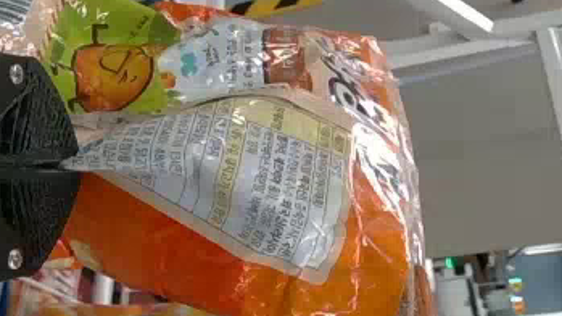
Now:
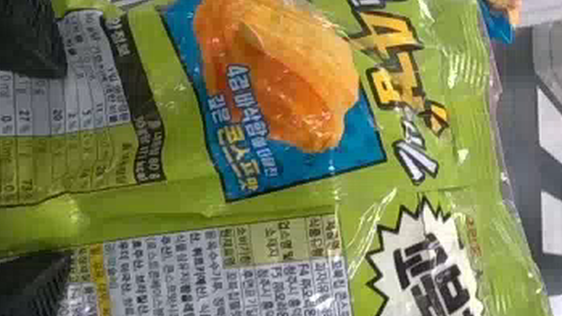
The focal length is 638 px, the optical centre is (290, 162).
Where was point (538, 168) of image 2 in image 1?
out of view
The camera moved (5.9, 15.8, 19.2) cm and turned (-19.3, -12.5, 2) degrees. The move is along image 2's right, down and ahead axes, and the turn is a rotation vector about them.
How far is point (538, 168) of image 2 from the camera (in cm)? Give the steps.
In image 1: out of view, so can't triangulate
Depth by eye: about 512.9 cm
